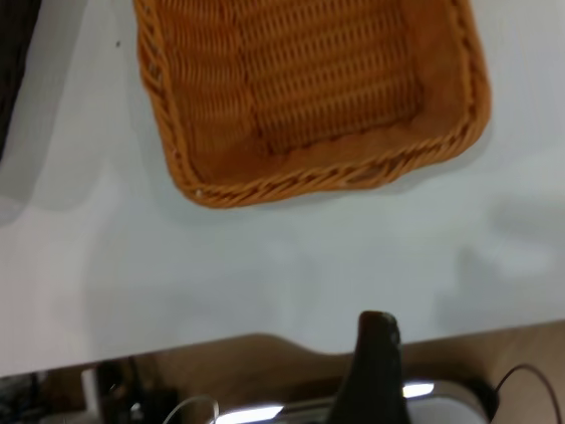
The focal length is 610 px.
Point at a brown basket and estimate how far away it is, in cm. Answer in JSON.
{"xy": [308, 66], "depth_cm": 44.2}
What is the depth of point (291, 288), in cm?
44.4
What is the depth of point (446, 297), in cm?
42.0
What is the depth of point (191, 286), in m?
0.46
